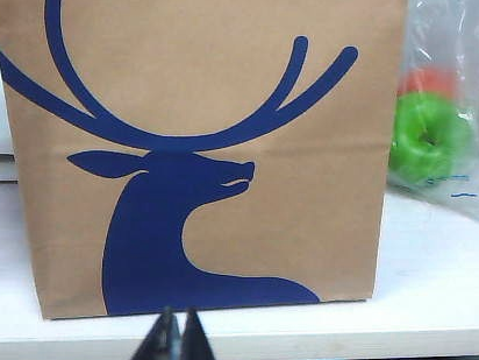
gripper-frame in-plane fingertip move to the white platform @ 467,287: 16.9 cm right, then 21.5 cm down
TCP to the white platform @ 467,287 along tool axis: 19.0 cm
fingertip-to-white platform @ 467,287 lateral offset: 16.9 cm right
